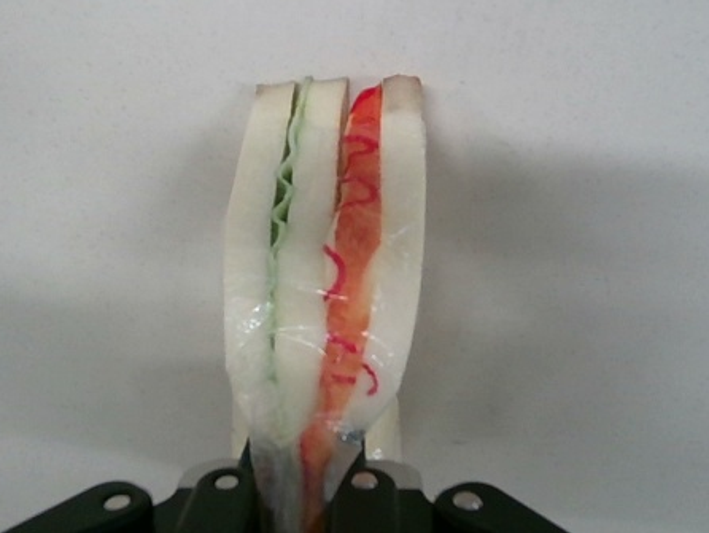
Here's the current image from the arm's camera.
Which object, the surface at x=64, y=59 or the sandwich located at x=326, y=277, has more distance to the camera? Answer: surface at x=64, y=59
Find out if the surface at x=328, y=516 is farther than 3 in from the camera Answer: Yes
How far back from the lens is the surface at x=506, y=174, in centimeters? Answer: 18.8
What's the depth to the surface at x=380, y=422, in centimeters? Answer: 14.4
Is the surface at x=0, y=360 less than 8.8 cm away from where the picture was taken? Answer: No
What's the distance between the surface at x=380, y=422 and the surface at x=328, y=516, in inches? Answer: 1.1
